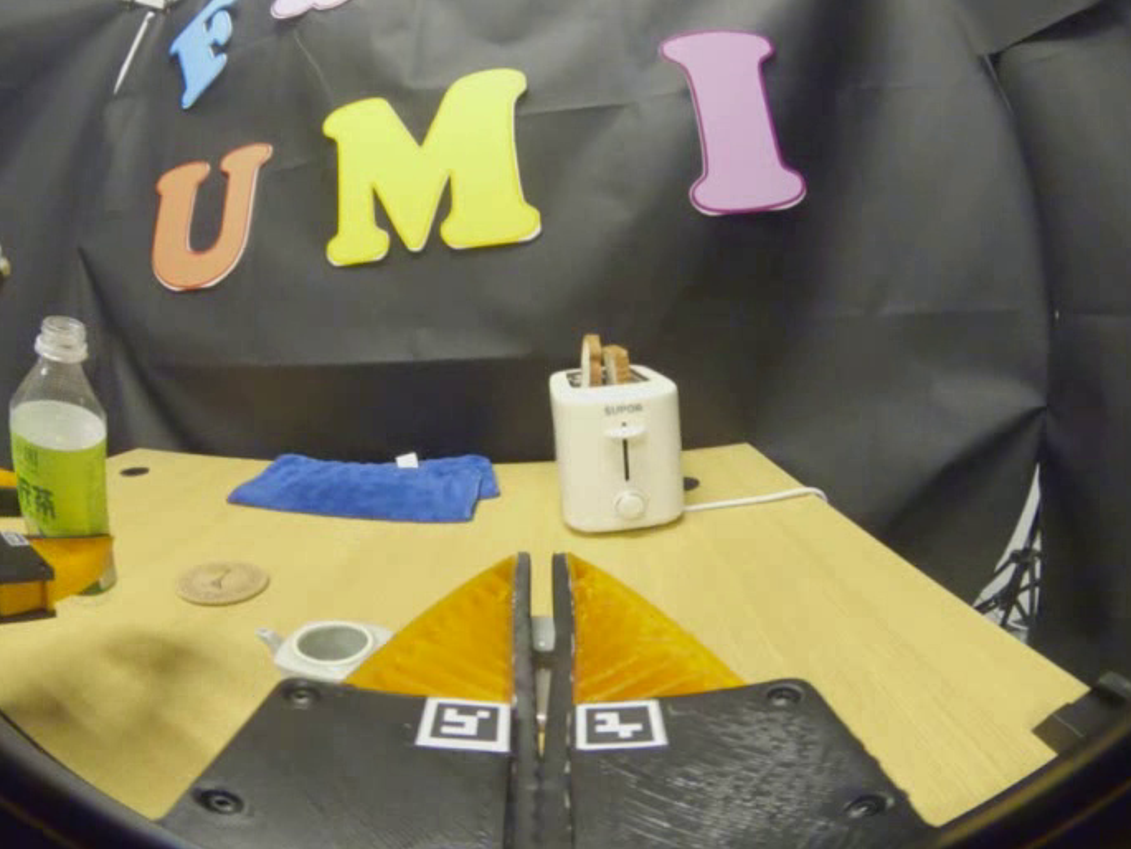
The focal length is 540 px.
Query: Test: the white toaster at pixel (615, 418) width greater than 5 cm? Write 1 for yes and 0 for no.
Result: 1
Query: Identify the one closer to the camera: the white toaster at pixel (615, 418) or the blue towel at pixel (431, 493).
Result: The white toaster
